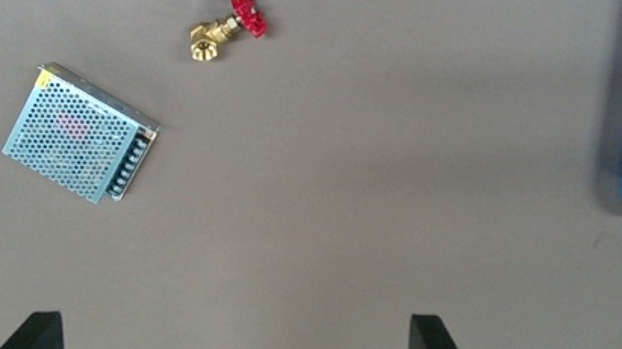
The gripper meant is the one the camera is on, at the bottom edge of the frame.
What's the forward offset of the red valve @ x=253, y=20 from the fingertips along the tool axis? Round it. 40 centimeters
